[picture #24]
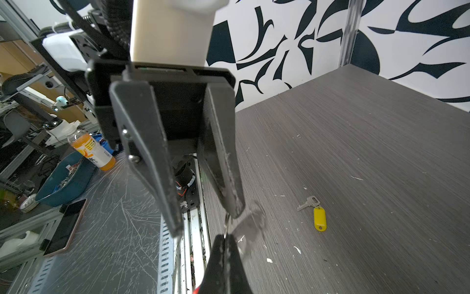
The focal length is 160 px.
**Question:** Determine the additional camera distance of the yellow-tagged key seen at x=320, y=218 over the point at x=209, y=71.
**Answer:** 8.4 in, approximately.

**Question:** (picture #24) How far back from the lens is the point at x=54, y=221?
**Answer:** The depth is 22.3 in.

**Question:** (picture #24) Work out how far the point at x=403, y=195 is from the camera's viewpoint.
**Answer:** The depth is 13.4 in.

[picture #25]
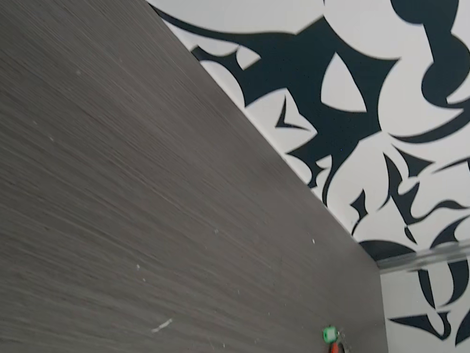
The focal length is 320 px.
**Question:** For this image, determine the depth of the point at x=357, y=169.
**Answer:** I'd say 25.3 in.

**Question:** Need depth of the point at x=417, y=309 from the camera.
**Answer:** 30.9 in.

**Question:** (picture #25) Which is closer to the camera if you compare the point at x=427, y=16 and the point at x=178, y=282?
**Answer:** It looks like the point at x=178, y=282 is nearer.

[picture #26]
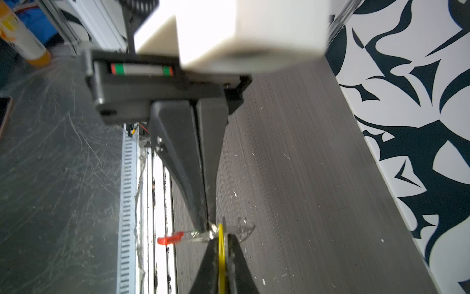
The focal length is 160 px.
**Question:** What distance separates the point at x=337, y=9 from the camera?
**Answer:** The depth is 26.2 in.

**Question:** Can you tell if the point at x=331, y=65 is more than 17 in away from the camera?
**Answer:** Yes

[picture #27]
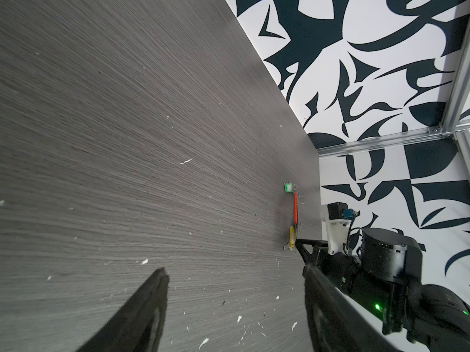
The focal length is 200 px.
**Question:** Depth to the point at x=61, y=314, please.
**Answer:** About 5.9 in from the camera.

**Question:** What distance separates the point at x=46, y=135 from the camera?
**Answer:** Around 5.9 in.

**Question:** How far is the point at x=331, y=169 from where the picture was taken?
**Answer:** I'd say 34.8 in.

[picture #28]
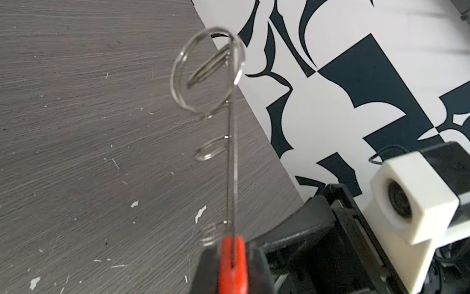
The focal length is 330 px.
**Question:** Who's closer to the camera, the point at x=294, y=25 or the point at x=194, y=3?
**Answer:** Pretty sure it's the point at x=294, y=25.

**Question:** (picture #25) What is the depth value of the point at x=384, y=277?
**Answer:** Looks like 35.6 in.

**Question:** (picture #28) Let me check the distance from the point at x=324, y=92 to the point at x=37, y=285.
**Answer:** Around 23.7 in, point to point.

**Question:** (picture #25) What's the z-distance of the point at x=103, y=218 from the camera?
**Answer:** That's 12.0 in.

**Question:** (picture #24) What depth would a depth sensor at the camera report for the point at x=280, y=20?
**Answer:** 23.5 in from the camera.

